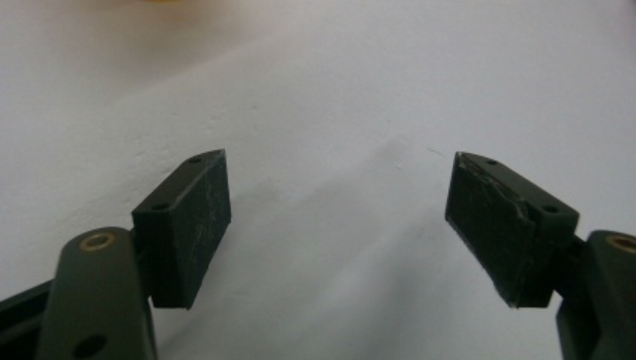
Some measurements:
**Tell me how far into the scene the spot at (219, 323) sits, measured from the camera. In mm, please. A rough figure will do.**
102 millimeters.

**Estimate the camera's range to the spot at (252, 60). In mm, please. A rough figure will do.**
139 millimeters.

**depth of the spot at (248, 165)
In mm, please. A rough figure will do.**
122 millimeters.

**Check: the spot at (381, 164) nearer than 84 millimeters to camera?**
No.

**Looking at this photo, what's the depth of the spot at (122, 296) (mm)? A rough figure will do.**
55 millimeters.

